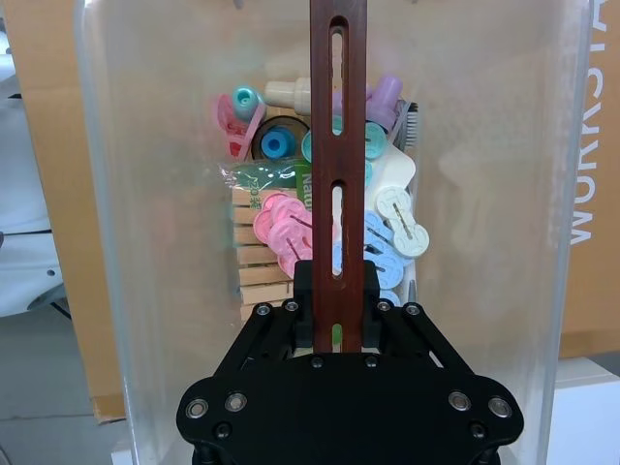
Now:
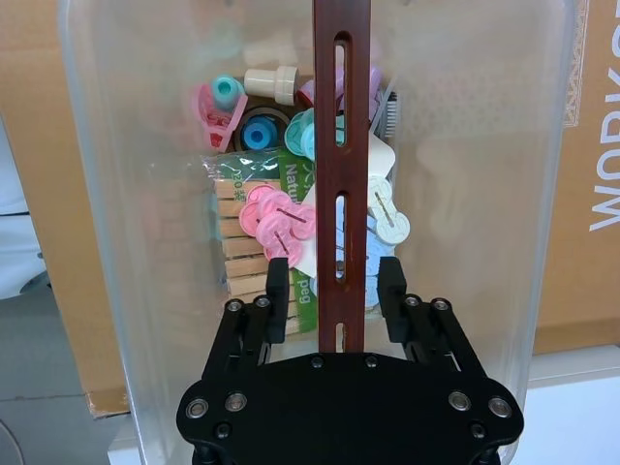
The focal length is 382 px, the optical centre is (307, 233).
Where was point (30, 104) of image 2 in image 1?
[59, 133]
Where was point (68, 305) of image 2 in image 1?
[81, 314]
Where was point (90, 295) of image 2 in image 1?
[102, 305]
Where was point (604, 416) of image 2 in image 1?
[578, 423]
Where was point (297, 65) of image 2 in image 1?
hidden
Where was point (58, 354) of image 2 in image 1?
[57, 373]
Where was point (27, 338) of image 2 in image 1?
[28, 357]
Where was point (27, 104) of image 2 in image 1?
[56, 133]
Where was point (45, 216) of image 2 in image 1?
[65, 232]
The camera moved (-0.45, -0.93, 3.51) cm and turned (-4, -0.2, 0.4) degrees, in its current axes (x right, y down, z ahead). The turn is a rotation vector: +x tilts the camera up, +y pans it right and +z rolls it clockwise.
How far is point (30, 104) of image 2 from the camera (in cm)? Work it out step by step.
In image 1: (59, 133)
Lens distortion: small
Without the rotation = (59, 133) rotated by (4, 0.2, -0.4) degrees = (55, 106)
Disparity in x = 55 − 30 = 25 px
Pixels from centre = 55 − 307 = -252 px
Depth = (focal length × move right − pixels from centre × move ahead) / disparity = (382 × (-0.45) − (-252) × 3.51) / 25 = (-171.9 − (-884.52)) / 25 = 712.62 / 25 = 28.5 cm
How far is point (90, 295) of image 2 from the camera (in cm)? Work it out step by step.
In image 1: (102, 305)
Lens distortion: small
Without the rotation = (102, 305) rotated by (4, 0.2, -0.4) degrees = (106, 279)
Disparity in x = 106 − 90 = 16 px
Pixels from centre = 106 − 307 = -201 px
Depth = (focal length × move right − pixels from centre × move ahead) / disparity = (382 × (-0.45) − (-201) × 3.51) / 16 = (-171.9 − (-705.51)) / 16 = 533.61 / 16 = 33.4 cm
